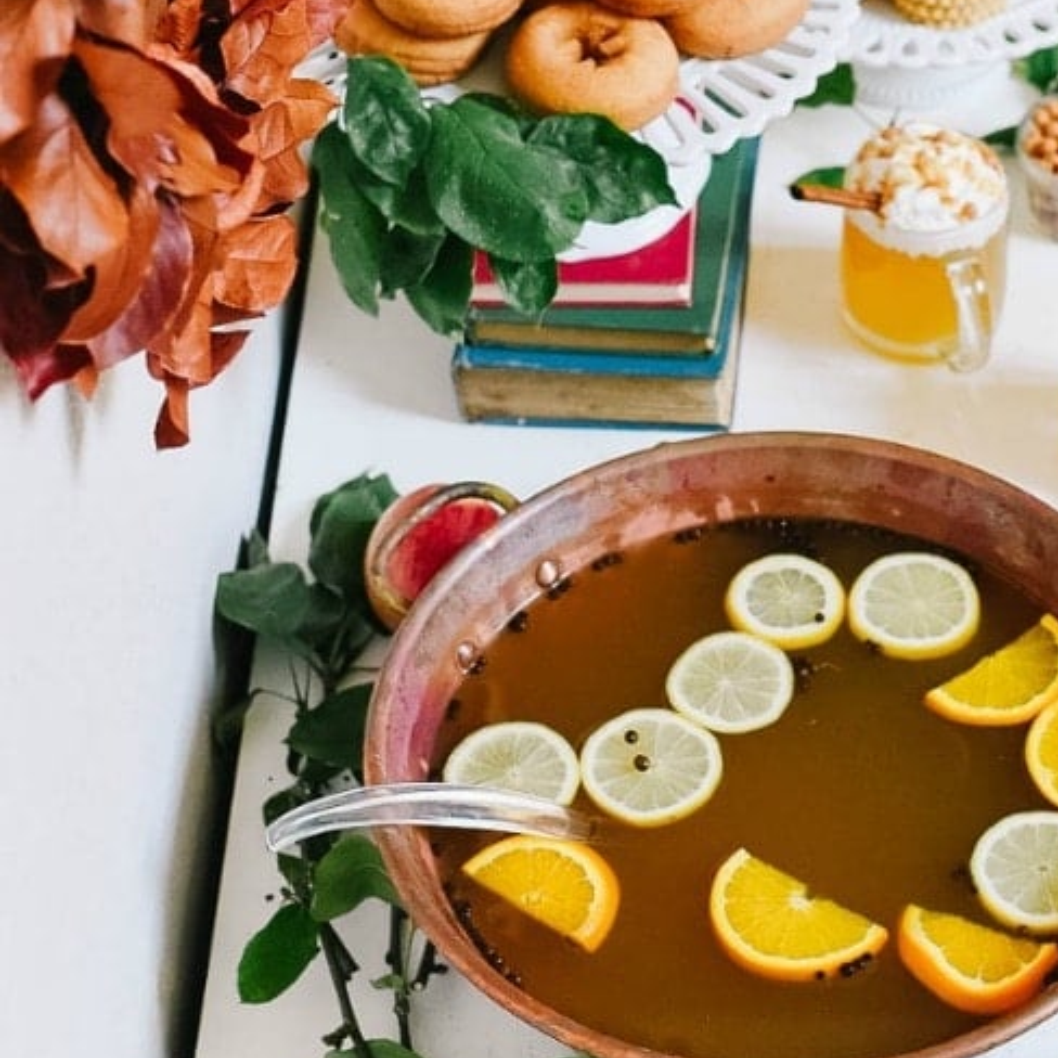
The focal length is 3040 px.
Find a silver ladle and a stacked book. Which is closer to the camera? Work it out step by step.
Silver ladle: at (423, 814), depth: about 133.5 cm
Stacked book: at (625, 326), depth: about 156.1 cm
Depths: 133.5 < 156.1
Closer to the camera: silver ladle
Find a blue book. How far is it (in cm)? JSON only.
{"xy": [616, 371], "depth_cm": 158.3}
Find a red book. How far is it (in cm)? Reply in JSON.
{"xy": [618, 274], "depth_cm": 155.8}
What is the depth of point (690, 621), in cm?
146.5
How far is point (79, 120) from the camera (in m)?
1.127
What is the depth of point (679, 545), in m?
1.474
